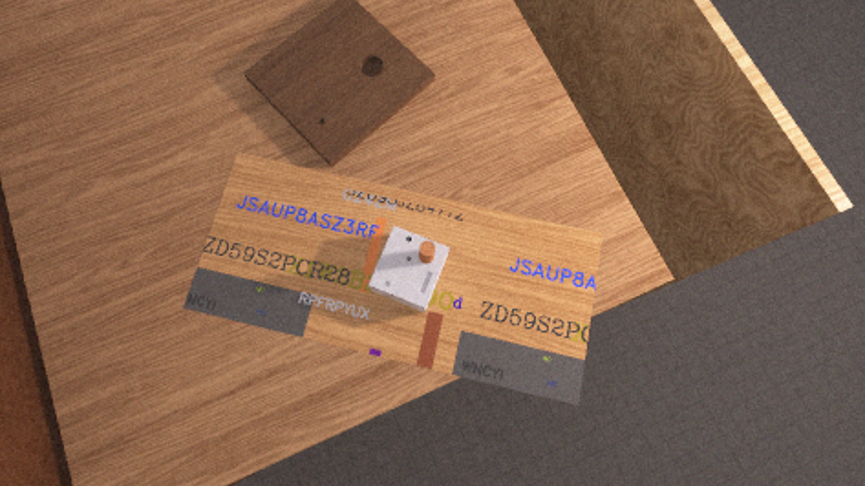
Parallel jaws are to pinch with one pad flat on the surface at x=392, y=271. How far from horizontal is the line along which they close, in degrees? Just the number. 89
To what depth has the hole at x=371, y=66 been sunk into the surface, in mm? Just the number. 16
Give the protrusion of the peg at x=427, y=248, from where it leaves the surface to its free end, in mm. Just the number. 48
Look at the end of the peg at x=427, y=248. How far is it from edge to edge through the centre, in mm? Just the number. 20
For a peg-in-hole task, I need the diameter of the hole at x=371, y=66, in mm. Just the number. 36
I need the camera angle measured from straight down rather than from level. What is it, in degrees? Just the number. 13
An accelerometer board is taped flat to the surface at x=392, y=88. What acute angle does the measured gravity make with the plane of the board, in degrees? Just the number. 90
